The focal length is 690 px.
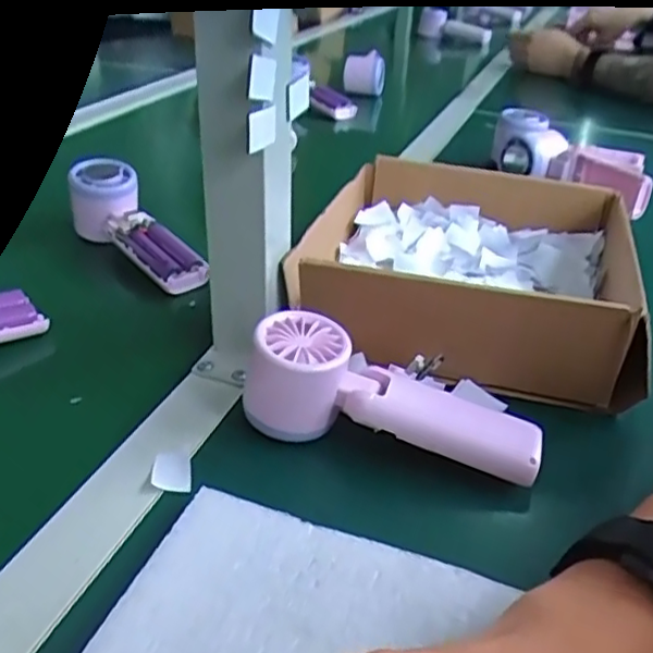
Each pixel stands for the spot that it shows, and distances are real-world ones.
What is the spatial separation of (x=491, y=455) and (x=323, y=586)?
11.7cm

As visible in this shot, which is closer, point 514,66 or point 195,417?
point 195,417

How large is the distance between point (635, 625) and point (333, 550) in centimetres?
12.9

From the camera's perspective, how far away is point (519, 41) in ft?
4.084

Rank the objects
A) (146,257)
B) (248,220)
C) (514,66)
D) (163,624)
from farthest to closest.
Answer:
(514,66), (146,257), (248,220), (163,624)

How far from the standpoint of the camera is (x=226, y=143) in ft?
1.236

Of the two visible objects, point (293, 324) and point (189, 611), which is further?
point (293, 324)

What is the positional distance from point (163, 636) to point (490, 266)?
0.355 meters

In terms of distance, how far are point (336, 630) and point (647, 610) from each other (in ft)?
0.389

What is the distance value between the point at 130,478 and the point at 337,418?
11.7 cm

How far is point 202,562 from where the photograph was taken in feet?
1.000

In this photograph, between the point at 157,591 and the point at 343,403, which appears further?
the point at 343,403

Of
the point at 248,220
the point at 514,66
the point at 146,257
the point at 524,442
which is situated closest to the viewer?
the point at 524,442

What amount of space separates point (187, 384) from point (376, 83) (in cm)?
73.1

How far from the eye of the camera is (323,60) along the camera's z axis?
62.28 inches

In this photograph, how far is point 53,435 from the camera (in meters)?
0.561

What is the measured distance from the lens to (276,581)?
30.0 cm

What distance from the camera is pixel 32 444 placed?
56.8 cm

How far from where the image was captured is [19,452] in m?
0.571

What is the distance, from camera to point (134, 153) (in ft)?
3.445

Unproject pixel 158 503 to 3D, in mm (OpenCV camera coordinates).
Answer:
(-86, 90, 352)

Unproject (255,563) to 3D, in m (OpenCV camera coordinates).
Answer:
(-0.032, 0.105, 0.307)

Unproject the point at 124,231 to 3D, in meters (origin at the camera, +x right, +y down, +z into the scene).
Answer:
(-0.164, -0.077, 0.560)
